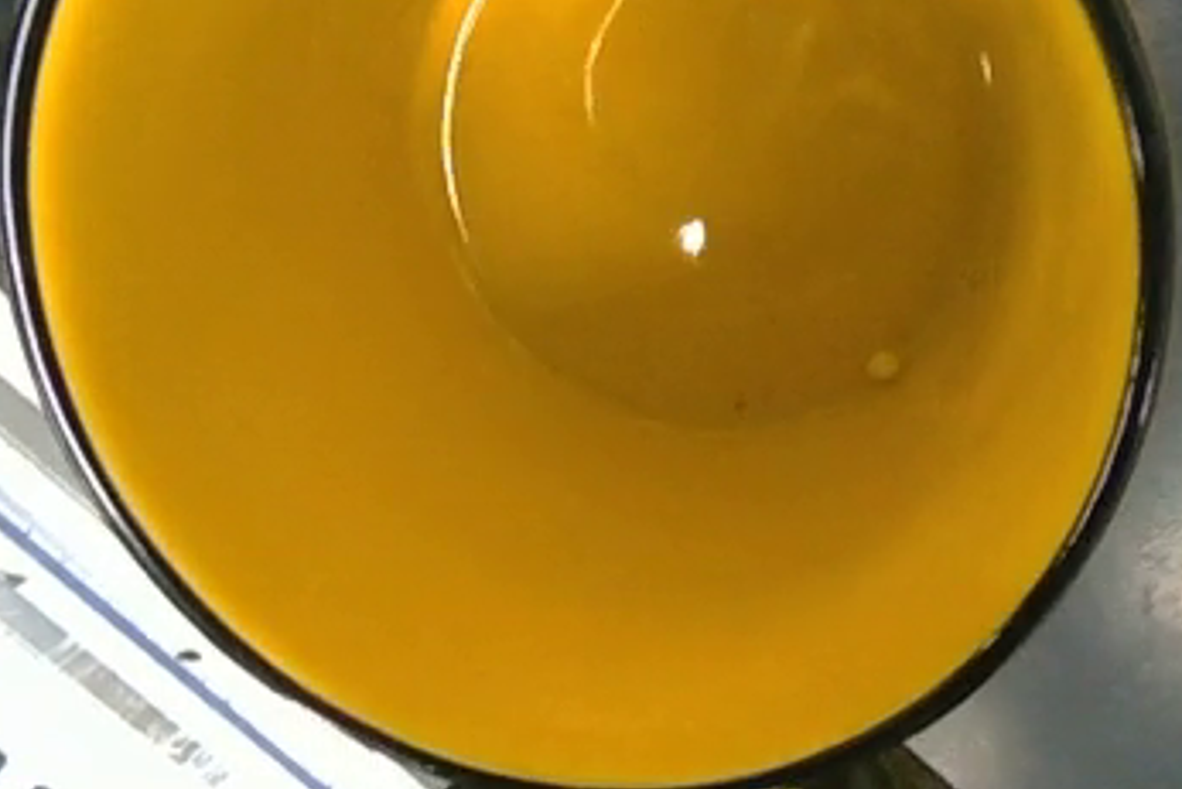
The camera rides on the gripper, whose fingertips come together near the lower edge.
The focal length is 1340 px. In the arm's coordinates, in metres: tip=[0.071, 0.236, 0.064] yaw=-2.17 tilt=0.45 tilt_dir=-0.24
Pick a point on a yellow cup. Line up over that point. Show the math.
Yellow cup: at (582, 206)
Where the gripper would land: (699, 766)
Offset right in the image: about -0.020 m
Offset up in the image: about 0.054 m
Image right, in the arm's axes = (cos(yaw), sin(yaw)) = (cos(-2.17), sin(-2.17)) = (-0.564, -0.826)
Image up, in the arm's axes = (-sin(yaw), cos(yaw)) = (0.826, -0.564)
Move = offset right * image right + offset up * image up = -0.020 * (-0.564, -0.826) + 0.054 * (0.826, -0.564) = (0.056, -0.014) m
New position = tip + move = (0.071, 0.236) + (0.056, -0.014) = (0.127, 0.222) m
Length of the move = sqrt(0.056^2 + (-0.014)^2) = 0.058 m
Already lined up (within 0.02 m)? 0.058 >= 0.02, so no
